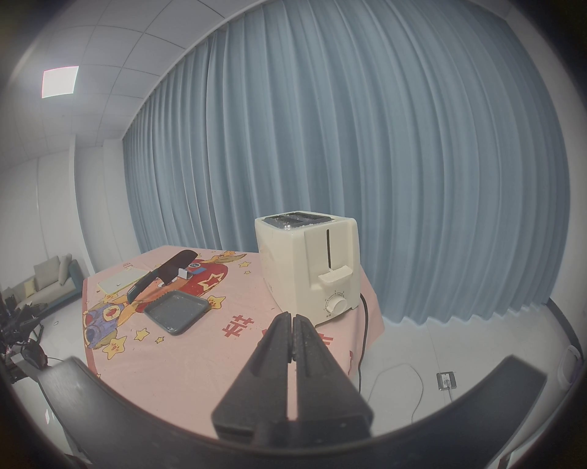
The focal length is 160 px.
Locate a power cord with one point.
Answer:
(364,342)

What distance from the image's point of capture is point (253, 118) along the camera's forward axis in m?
0.940

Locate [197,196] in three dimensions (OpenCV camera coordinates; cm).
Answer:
(-90.2, -35.6, 134.5)

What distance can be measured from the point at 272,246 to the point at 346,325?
0.568ft

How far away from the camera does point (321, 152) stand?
89.8cm

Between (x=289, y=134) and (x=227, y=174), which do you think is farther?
(x=227, y=174)

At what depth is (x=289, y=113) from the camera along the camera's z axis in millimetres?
883

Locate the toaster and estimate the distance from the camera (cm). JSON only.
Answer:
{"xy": [305, 262], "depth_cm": 20.1}

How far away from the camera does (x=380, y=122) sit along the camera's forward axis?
0.687 metres

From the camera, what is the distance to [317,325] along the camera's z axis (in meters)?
0.235

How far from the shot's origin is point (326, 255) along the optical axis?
0.216 meters

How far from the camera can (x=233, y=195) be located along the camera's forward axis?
3.833ft

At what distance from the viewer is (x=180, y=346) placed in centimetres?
19.4

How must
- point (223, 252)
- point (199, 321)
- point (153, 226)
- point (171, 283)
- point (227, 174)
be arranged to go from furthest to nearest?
point (153, 226)
point (227, 174)
point (223, 252)
point (171, 283)
point (199, 321)

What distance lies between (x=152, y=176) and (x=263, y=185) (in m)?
1.904

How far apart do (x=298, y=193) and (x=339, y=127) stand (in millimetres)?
464

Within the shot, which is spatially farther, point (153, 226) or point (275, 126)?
point (153, 226)

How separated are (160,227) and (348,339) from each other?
264.1 centimetres

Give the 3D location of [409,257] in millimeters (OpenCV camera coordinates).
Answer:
(705, 140, 826)
